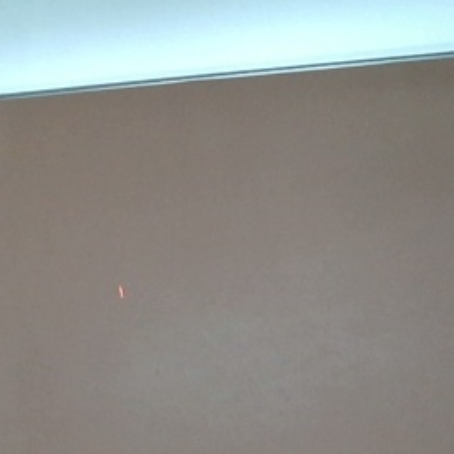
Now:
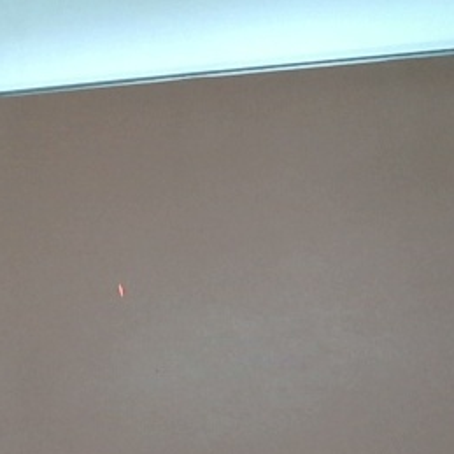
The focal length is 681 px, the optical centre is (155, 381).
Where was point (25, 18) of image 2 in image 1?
[26, 21]
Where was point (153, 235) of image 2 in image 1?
[153, 237]
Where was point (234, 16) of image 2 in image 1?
[234, 19]
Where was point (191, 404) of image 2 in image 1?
[192, 405]
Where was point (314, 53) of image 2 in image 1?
[314, 56]
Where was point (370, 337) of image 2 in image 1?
[370, 338]
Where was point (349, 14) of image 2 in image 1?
[349, 17]
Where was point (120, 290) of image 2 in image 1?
[120, 291]
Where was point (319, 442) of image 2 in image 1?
[319, 443]
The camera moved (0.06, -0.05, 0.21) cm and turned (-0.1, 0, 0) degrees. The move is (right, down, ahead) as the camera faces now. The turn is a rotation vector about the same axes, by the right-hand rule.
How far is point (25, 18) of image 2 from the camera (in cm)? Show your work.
Same point in image 1: (26, 21)
Lens distortion: small
Without the rotation = (26, 21) rotated by (0.1, 0, 0) degrees = (26, 19)
Shift in x = 26 - 25 = 1 px, too small to triangulate
Estimated depth ≈ 63.3 cm
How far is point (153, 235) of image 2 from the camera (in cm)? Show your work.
Same point in image 1: (153, 237)
Lens distortion: small
Without the rotation = (153, 237) rotated by (0.1, 0, 0) degrees = (153, 236)
Shift in y = 236 - 235 = 1 px, too small to triangulate
Estimated depth ≈ 62.1 cm
